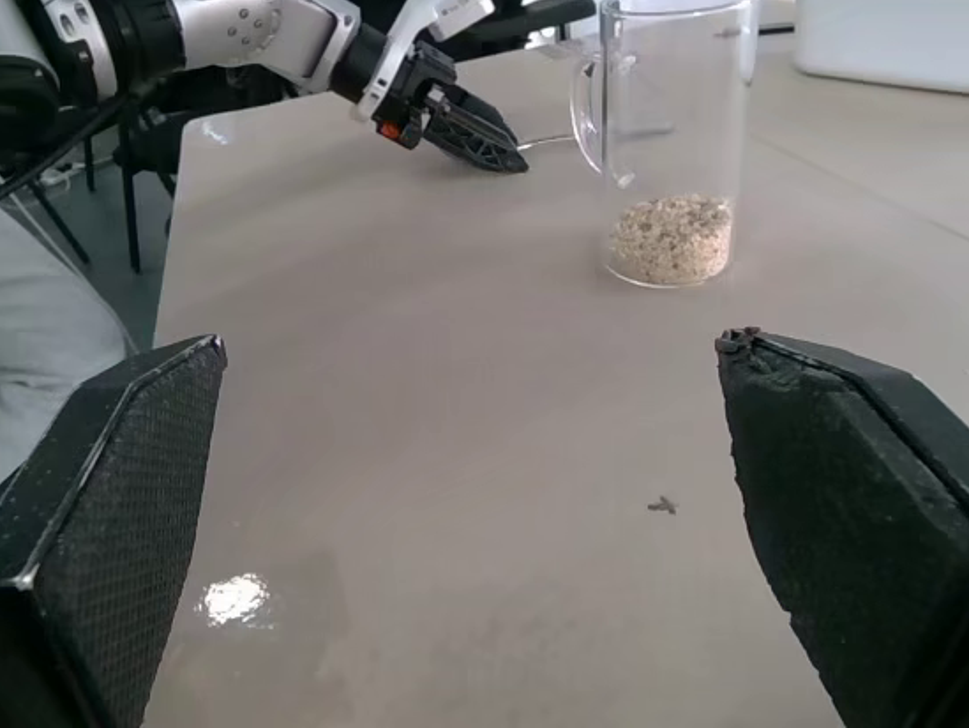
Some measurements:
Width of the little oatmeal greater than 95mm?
no
